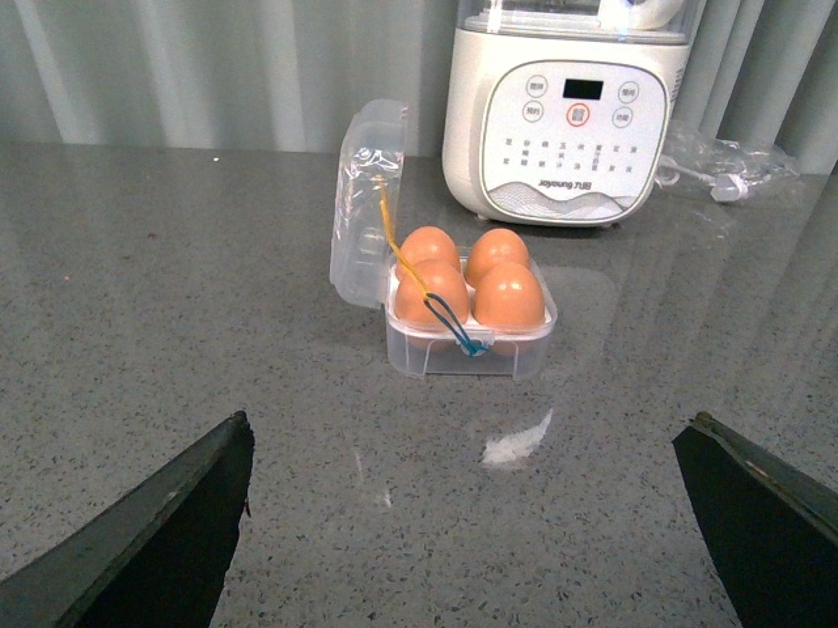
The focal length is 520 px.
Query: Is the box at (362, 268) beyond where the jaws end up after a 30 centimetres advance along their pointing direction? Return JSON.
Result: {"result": false}
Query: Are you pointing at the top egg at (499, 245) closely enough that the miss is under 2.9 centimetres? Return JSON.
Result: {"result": false}
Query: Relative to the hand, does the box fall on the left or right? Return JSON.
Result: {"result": "left"}
